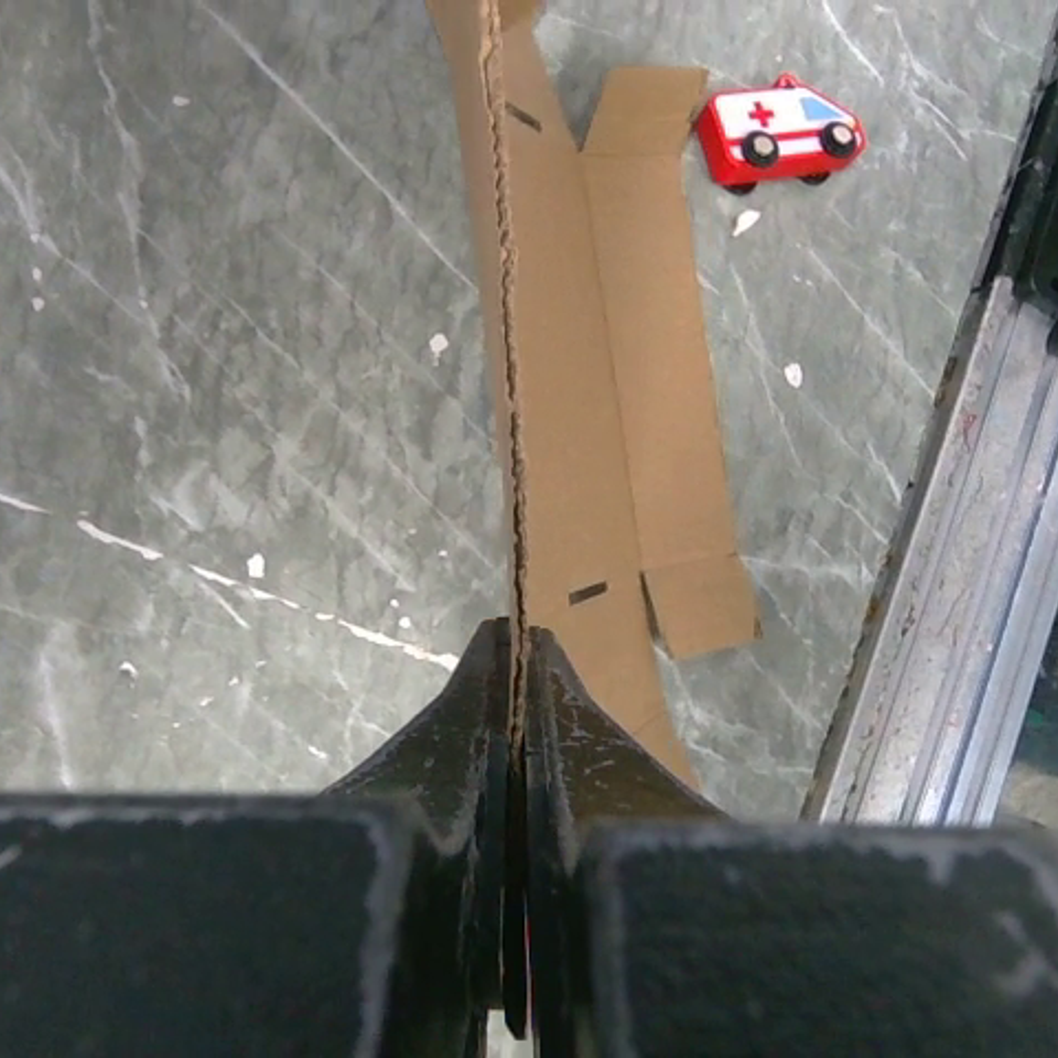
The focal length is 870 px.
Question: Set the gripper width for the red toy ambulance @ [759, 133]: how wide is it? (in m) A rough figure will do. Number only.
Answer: 0.04

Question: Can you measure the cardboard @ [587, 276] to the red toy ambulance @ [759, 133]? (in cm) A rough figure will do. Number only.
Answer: 10

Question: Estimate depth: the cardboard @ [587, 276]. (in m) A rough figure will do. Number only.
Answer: 0.35

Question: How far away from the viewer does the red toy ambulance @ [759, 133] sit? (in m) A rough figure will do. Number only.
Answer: 0.36

